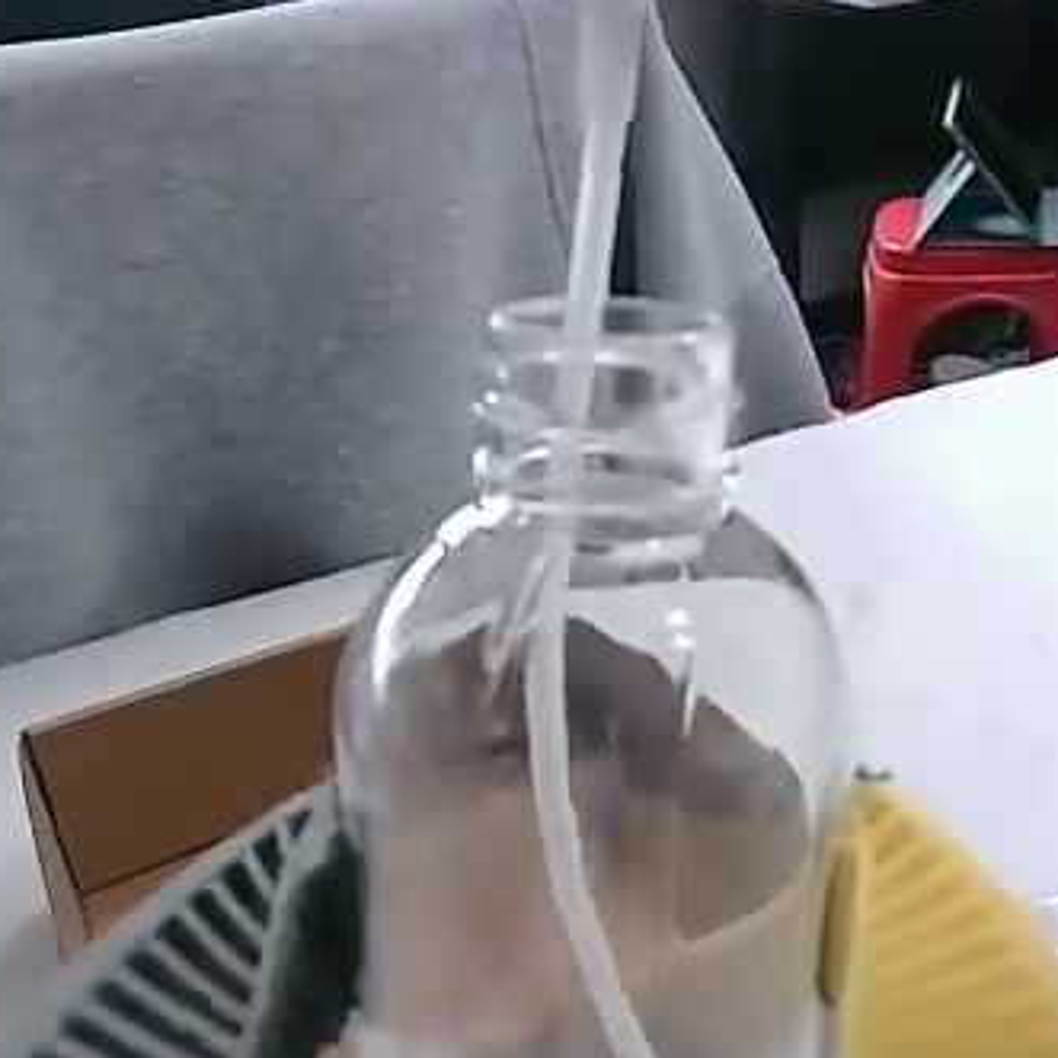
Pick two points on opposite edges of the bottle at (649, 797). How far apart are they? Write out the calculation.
Real size ≈ 3.9 cm
Edges: (343, 797), (839, 797)
Size in pixels = 839 - 343 = 496 px
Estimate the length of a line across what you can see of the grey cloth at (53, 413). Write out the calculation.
Real size ≈ 18.8 cm
Edges: (3, 50), (84, 636)
Size in pixels = √((84 - 3)² + (636 - 50)²) = 592 px
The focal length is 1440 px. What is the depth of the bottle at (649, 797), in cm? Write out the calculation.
Depth = focal length × real size / size in pixels = 1440 × 3.9 / 496 = 11.3 cm
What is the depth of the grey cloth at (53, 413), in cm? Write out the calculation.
Depth = focal length × real size / size in pixels = 1440 × 18.8 / 592 = 45.7 cm
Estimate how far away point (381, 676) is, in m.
0.111
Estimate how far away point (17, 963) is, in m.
0.359
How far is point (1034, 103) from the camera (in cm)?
170.6
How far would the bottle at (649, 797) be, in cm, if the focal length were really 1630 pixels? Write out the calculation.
Depth = focal length × real size / size in pixels = 1630 × 3.9 / 496 = 12.8 cm
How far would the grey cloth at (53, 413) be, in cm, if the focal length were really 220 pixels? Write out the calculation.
Depth = focal length × real size / size in pixels = 220 × 18.8 / 592 = 7.0 cm
